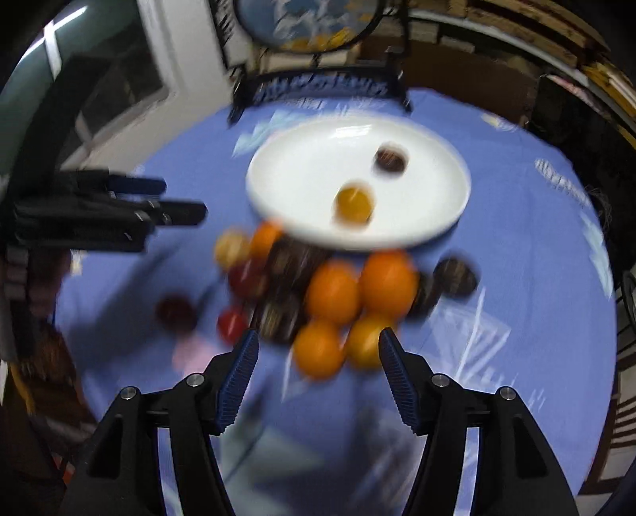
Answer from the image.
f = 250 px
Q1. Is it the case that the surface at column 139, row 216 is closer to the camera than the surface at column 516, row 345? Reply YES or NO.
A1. YES

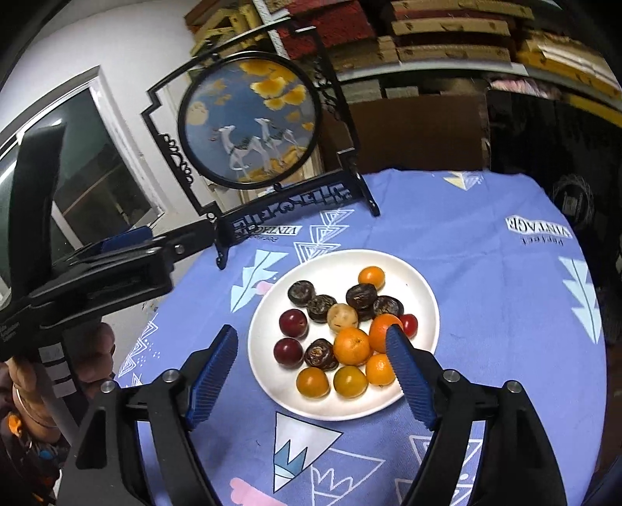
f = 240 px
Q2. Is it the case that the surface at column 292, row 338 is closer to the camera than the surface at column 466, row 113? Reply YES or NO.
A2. YES

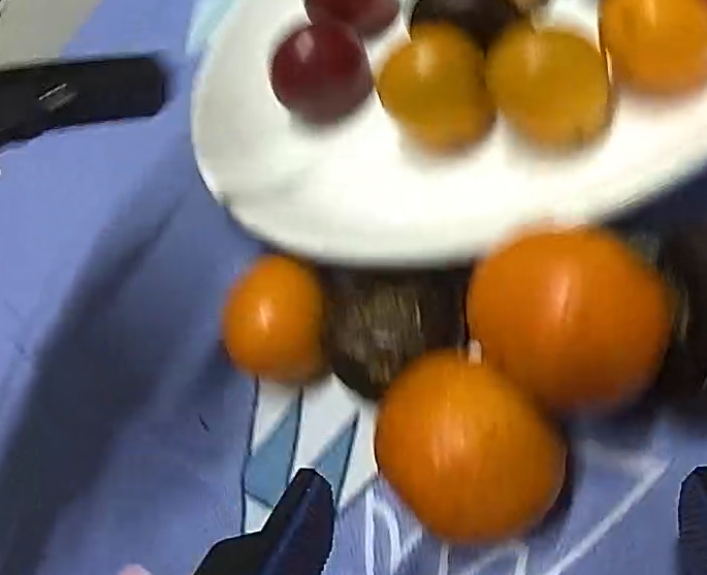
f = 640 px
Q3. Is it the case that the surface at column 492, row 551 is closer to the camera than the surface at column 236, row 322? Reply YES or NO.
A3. YES

